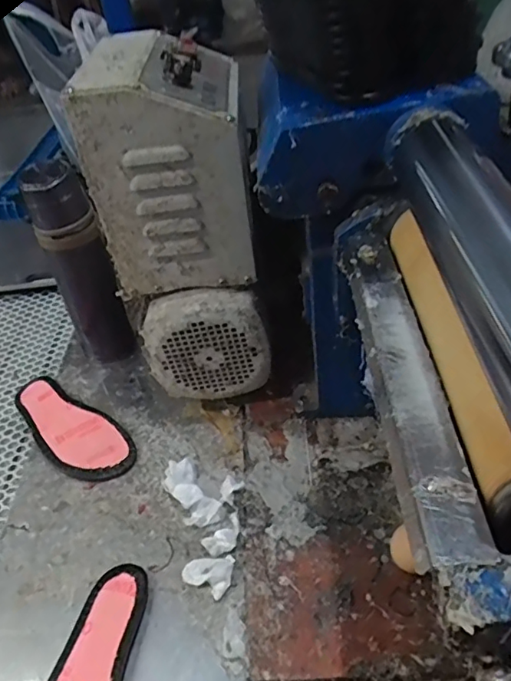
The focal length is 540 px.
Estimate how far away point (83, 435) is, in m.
0.645
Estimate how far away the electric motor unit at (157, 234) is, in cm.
57.9
